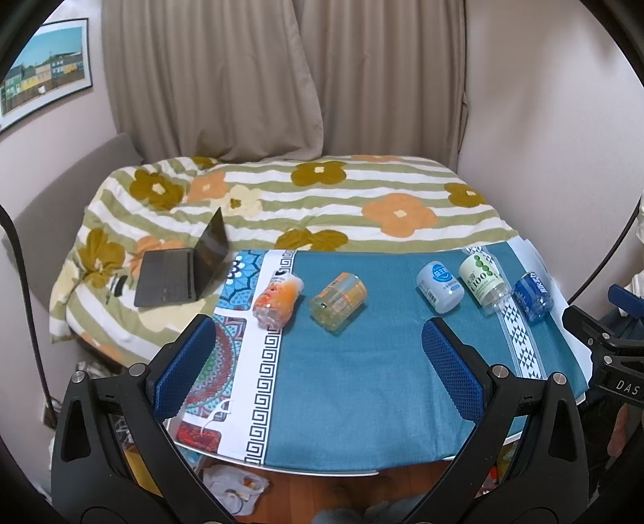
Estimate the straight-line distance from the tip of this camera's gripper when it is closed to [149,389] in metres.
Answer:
0.09

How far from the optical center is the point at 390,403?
0.910ft

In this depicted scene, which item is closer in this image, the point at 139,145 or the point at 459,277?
the point at 459,277

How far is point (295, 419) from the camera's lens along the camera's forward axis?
267 millimetres

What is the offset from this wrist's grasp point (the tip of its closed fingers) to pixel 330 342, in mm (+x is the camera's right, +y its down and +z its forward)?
(16, 111, 227)

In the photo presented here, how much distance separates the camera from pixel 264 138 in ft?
4.32

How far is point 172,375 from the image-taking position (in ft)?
0.22

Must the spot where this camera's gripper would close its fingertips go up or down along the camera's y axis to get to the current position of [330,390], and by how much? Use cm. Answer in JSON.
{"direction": "down", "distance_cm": 16.3}

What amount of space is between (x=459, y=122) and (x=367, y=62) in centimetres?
64.8

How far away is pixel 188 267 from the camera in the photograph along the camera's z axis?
767 mm

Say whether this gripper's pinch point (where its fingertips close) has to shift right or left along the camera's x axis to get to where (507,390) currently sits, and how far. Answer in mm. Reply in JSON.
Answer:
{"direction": "right", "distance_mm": 60}

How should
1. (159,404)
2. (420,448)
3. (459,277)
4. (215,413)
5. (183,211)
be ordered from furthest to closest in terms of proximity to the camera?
1. (183,211)
2. (459,277)
3. (215,413)
4. (420,448)
5. (159,404)

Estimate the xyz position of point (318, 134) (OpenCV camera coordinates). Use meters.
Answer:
(-0.011, -0.586, 1.210)

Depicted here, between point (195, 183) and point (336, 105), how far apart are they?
895 millimetres

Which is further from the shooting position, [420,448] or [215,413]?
[215,413]

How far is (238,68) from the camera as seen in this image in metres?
1.01

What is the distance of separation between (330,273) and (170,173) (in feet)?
3.94

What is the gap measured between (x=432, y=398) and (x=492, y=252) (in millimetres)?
383

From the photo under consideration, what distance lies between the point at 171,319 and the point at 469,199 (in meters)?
1.23

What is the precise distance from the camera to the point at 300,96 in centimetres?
107.8

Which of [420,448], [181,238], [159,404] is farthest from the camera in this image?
[181,238]

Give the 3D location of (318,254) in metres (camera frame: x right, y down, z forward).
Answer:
(-0.004, 0.015, 0.507)

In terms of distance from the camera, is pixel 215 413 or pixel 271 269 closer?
pixel 215 413

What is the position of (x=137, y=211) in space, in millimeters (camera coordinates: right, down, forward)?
(-803, -155, 868)

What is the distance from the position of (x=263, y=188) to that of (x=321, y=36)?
0.88 metres

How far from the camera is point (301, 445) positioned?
0.24m

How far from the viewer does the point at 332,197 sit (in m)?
1.00
